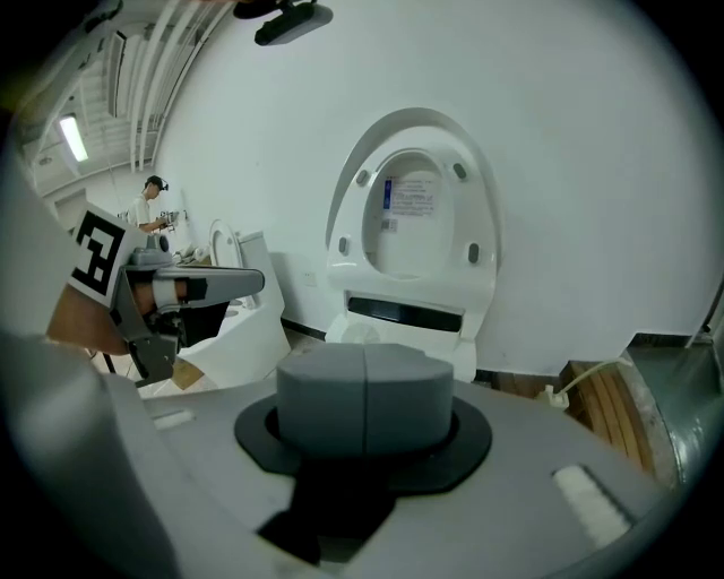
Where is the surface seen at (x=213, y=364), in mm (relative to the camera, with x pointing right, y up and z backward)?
(-658, -341, -555)

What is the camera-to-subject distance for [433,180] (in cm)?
36.0

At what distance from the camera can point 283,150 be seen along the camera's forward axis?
55.1 centimetres

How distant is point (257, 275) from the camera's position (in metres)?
0.159

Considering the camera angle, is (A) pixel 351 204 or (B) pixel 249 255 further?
(B) pixel 249 255

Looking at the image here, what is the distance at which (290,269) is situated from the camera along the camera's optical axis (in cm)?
86.4

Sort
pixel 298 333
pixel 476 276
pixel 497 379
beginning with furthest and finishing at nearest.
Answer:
pixel 298 333 → pixel 497 379 → pixel 476 276

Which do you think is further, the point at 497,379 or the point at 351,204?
the point at 497,379

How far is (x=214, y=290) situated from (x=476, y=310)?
1.388ft

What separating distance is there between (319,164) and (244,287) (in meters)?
0.586

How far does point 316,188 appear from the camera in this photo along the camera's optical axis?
0.583 m

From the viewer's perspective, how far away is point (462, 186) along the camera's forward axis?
0.293m

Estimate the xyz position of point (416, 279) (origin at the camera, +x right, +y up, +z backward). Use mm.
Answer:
(111, 14, -355)

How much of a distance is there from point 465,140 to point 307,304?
964mm

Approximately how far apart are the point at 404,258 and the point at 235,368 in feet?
2.897

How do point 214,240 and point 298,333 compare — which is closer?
point 214,240

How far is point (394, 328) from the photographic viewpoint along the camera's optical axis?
0.414m

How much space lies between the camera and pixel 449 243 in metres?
0.331

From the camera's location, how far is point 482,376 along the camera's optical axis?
659 mm

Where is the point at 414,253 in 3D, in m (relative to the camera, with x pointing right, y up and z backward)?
(0.127, 0.084, -0.425)

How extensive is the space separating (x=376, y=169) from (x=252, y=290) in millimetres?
383

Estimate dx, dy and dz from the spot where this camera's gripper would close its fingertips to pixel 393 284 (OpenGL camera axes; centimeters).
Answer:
(7.1, 5.7, -27.7)

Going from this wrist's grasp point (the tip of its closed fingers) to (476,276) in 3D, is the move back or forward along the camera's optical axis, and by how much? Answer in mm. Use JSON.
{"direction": "forward", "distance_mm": 192}

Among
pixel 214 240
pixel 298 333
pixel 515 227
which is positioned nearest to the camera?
pixel 515 227

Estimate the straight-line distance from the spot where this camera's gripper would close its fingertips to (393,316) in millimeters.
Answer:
322

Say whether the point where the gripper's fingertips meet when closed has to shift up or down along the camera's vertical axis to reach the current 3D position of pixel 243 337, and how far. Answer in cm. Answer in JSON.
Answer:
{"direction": "down", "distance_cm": 18.5}

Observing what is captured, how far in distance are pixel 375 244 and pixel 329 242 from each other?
12.1 cm
